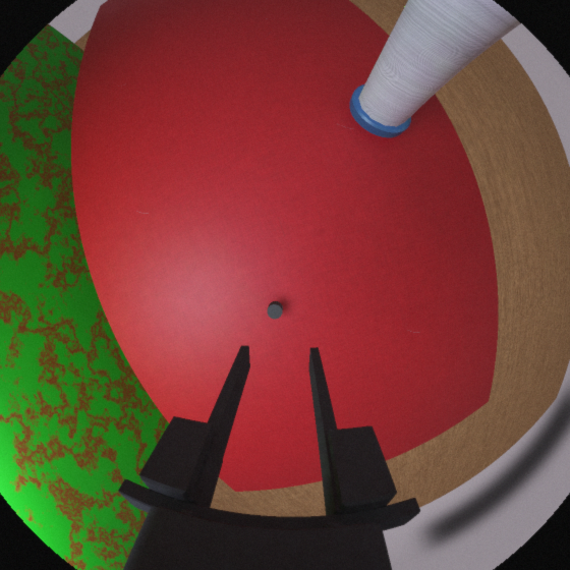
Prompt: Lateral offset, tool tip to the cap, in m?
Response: 0.011 m left

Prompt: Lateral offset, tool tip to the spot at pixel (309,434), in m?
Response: 0.043 m right

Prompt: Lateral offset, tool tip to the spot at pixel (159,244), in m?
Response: 0.174 m left

